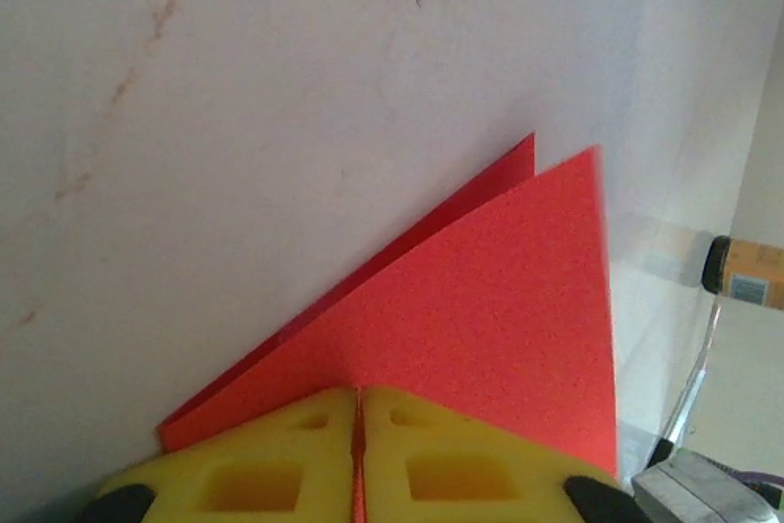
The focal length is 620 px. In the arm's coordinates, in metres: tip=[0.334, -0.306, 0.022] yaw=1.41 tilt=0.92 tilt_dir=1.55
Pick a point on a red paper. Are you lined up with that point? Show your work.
Red paper: pixel (487, 321)
Where the gripper would land, going straight down: (332, 405)
Offset right in the picture ≈ 0.037 m
Offset up in the picture ≈ 0.000 m
Picture right, in the arm's axes = (cos(yaw), sin(yaw)) = (cos(1.41), sin(1.41)) = (0.160, 0.987)
Picture up, in the arm's axes = (-sin(yaw), cos(yaw)) = (-0.987, 0.160)
Move = offset right × picture right + offset up × picture up = 0.037 × (0.160, 0.987) + 0.000 × (-0.987, 0.160) = (0.006, 0.037) m
Target = tip + move = (0.334, -0.306) + (0.006, 0.037) = (0.340, -0.269) m
Distance to move = √(0.006² + 0.037²) = 0.037 m
Lined up (within 0.02 m)? 0.037 ≥ 0.02, so no
